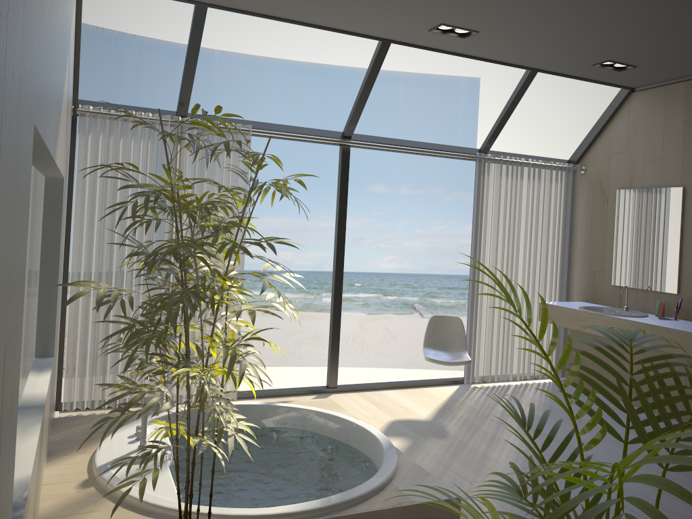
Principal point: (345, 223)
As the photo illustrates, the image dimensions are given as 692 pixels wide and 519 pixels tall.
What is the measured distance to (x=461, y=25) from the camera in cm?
397

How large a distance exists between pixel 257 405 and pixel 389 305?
11970 mm

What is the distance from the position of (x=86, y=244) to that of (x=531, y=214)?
12.6ft

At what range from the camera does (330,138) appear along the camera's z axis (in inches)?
187

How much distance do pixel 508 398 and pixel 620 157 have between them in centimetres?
240

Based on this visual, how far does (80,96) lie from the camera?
1323 cm

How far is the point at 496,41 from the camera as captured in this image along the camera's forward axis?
4.27 meters

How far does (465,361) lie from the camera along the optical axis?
4.62 metres

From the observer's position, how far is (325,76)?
15.5 metres

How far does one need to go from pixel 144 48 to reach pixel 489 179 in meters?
11.1

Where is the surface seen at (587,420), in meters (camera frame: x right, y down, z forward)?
(1.84, 1.50, 4.57)

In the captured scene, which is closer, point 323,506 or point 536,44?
point 323,506

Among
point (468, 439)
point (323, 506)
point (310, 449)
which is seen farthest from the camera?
point (468, 439)

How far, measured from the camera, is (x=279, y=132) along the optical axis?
15.1 ft

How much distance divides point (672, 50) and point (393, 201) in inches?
458

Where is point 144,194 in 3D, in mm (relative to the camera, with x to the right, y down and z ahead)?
(-634, -92, 1879)

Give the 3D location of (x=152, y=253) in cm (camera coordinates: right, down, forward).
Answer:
(-51, 8, 157)

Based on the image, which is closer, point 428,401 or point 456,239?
point 428,401

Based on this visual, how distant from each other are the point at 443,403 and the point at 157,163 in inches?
114

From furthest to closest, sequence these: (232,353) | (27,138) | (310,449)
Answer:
(310,449) > (232,353) > (27,138)

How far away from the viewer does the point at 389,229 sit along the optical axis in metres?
15.8

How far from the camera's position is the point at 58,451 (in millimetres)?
3120

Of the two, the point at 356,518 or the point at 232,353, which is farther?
the point at 356,518
